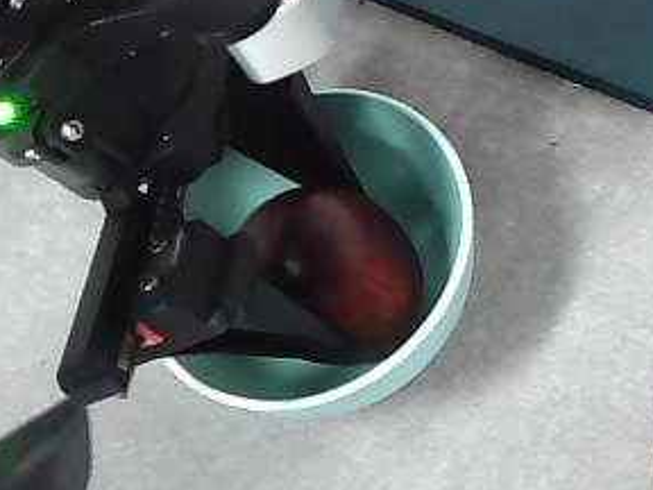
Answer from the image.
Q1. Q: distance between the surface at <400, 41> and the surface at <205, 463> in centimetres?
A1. 19.2 centimetres.

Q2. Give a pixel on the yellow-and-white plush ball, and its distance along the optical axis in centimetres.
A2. Not visible.

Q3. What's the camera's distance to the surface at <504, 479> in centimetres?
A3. 34.3 centimetres.

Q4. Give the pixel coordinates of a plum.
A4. <352, 266>

